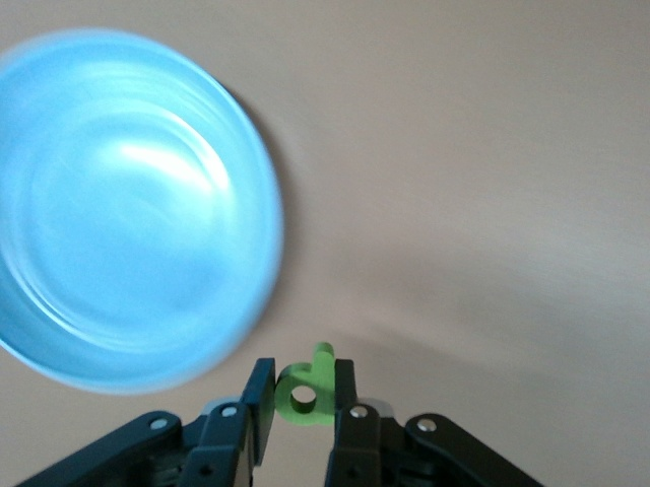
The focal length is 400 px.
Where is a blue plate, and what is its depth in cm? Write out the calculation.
Position in the image: (140, 207)
Opposite edges: (141, 38), (141, 392)
Span in pixels = 392 − 38 = 354 px
Actual span ≈ 19.3 cm
Distance = focal length × actual span ÷ span in pixels = 400 × 19.3 ÷ 354 = 21.8 cm
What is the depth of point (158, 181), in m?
0.235
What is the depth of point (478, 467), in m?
0.093
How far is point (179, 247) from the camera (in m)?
0.237
